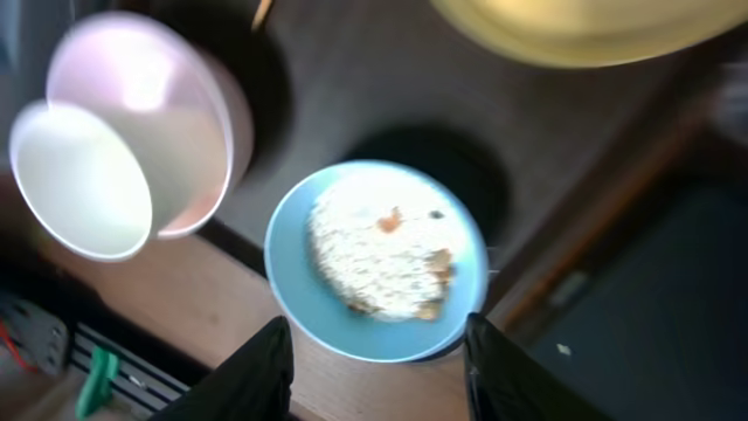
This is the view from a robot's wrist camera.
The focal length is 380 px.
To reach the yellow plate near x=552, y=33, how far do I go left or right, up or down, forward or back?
90 mm right, 73 mm up, 136 mm forward
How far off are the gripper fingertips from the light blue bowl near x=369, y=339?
151 mm
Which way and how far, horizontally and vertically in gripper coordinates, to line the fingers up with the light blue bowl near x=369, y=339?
1 mm left, 103 mm down
